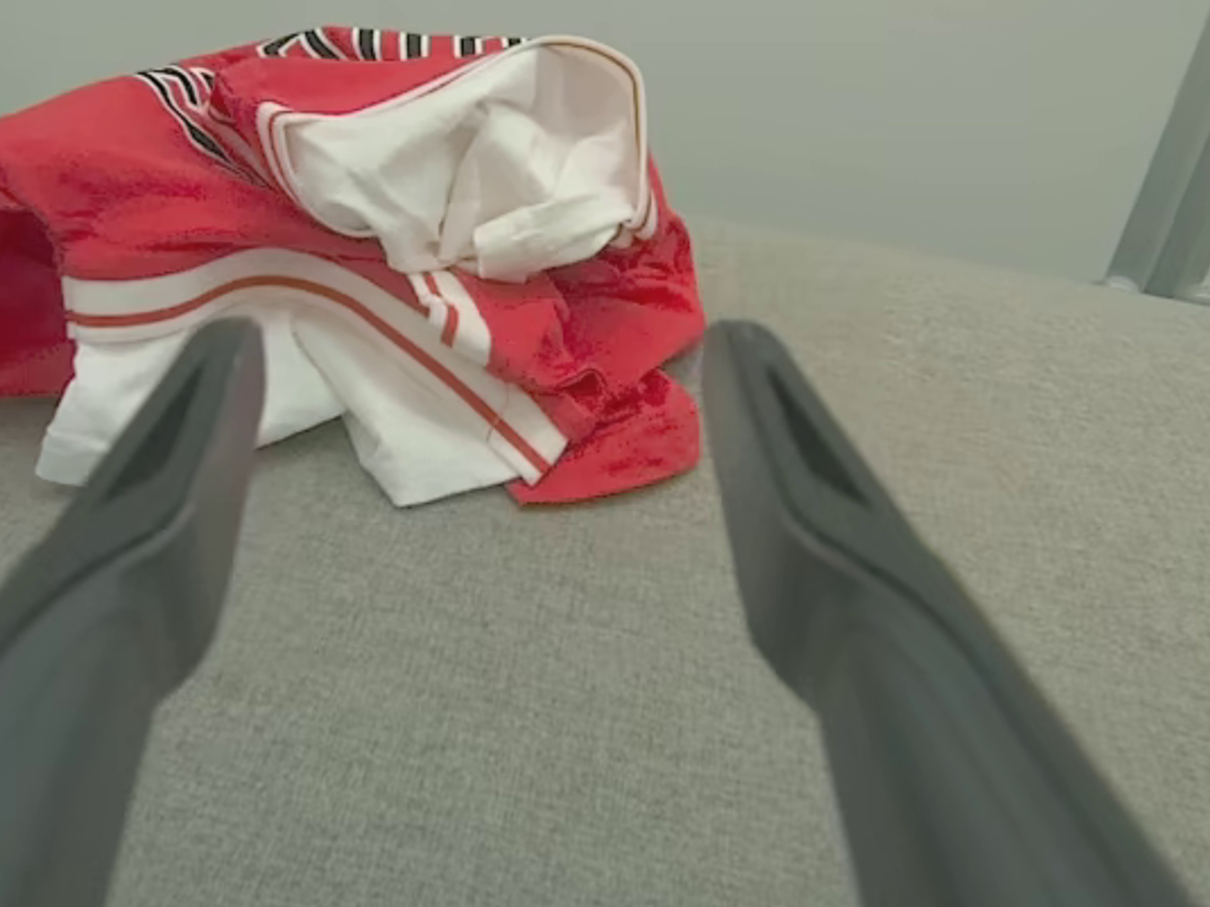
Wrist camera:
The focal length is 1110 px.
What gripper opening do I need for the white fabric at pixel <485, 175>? About 5.4cm.
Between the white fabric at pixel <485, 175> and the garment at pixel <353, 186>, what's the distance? About 4.4cm.
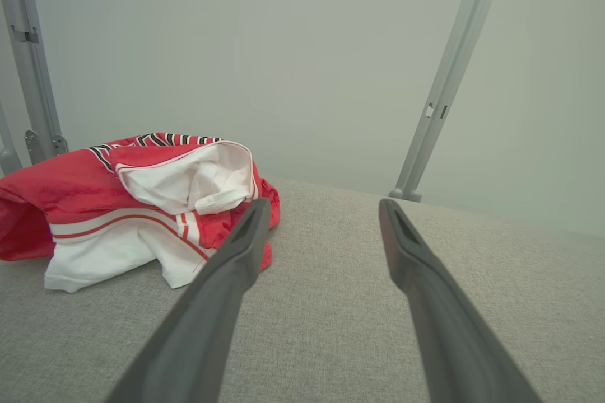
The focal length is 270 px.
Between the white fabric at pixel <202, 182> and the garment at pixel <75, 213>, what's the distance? About 9.4cm.
